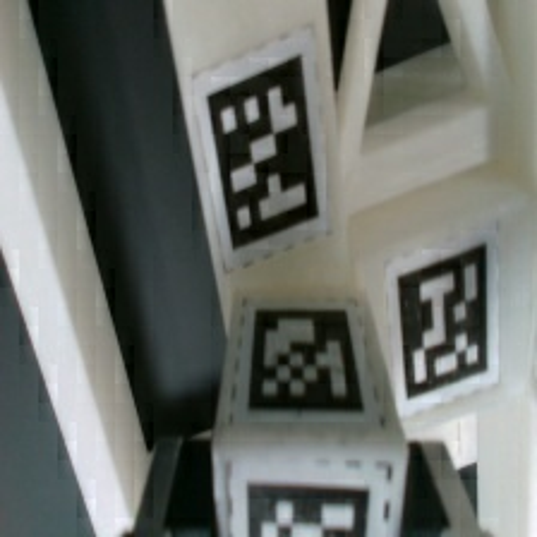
- Test: the square tag seen at (257, 113) width greater than 3.5 cm?
- No.
- What distance separates the cube seen at (308, 439) from the square tag seen at (257, 113)? No need to be exact.
- About 4 cm.
